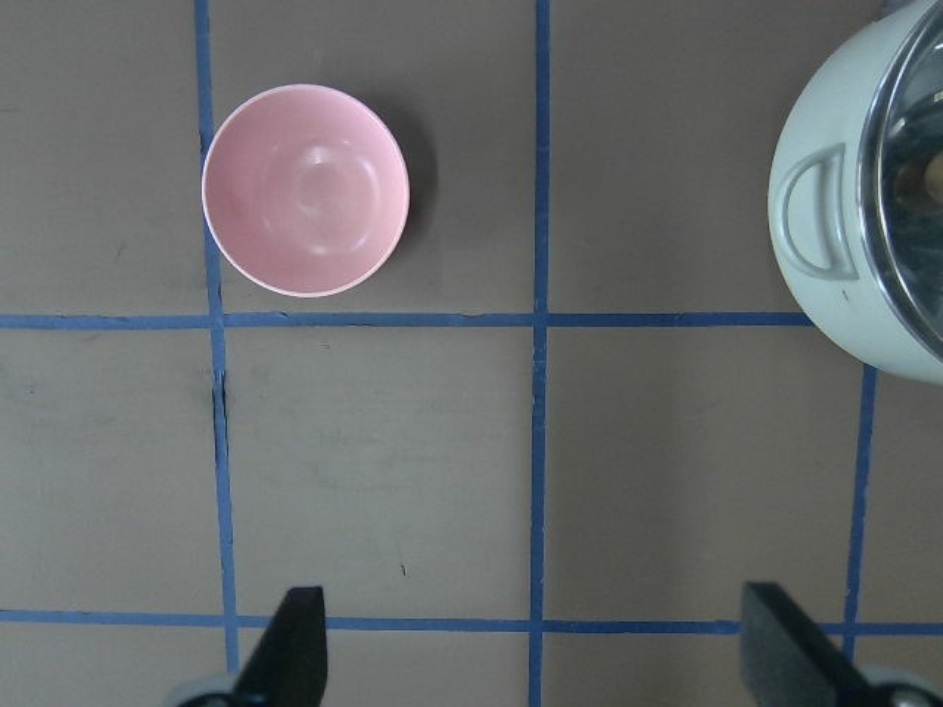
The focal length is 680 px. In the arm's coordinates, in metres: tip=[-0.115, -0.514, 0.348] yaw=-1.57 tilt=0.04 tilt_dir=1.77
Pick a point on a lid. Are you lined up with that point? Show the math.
Lid: pixel (915, 109)
Spot straight below the gripper: (511, 380)
Offset right in the image ≈ 0.252 m
Offset up in the image ≈ 0.177 m
Image right, in the arm's axes = (cos(yaw), sin(yaw)) = (cos(-1.57), sin(-1.57)) = (0.001, -1.000)
Image up, in the arm's axes = (-sin(yaw), cos(yaw)) = (1.000, 0.001)
Move = offset right × image right + offset up × image up = 0.252 × (0.001, -1.000) + 0.177 × (1.000, 0.001) = (0.177, -0.252) m
New position = tip + move = (-0.115, -0.514) + (0.177, -0.252) = (0.062, -0.766) m
Distance to move = √(0.177² + (-0.252)²) = 0.308 m
Lined up (within 0.02 m)? 0.308 ≥ 0.02, so no
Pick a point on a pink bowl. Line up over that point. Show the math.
Pink bowl: pixel (305, 183)
Spot straight below the gripper: (511, 380)
Offset right in the image ≈ -0.145 m
Offset up in the image ≈ 0.143 m
Image right, in the arm's axes = (cos(yaw), sin(yaw)) = (cos(-1.57), sin(-1.57)) = (0.001, -1.000)
Image up, in the arm's axes = (-sin(yaw), cos(yaw)) = (1.000, 0.001)
Move = offset right × image right + offset up × image up = -0.145 × (0.001, -1.000) + 0.143 × (1.000, 0.001) = (0.143, 0.145) m
New position = tip + move = (-0.115, -0.514) + (0.143, 0.145) = (0.028, -0.369) m
Distance to move = √(0.143² + 0.145²) = 0.204 m
Lined up to begin with (within 0.02 m)? 0.204 ≥ 0.02, so no
